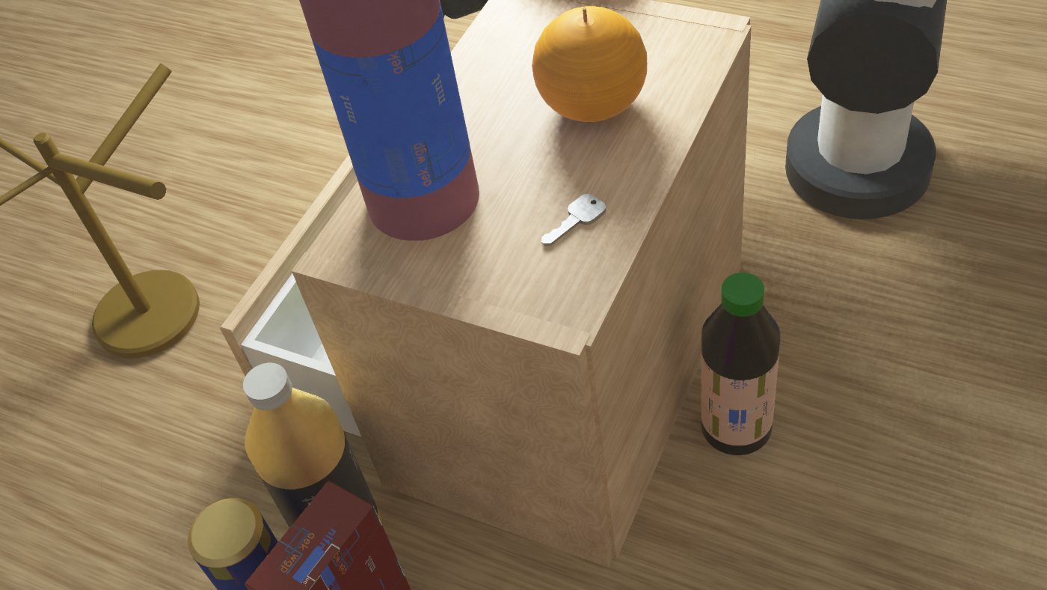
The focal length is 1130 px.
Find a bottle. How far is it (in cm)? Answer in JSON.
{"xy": [297, 443], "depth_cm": 77.9}
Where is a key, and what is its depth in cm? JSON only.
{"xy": [576, 216], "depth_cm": 72.8}
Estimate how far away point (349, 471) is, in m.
0.833
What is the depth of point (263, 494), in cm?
95.1
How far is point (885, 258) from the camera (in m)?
1.032
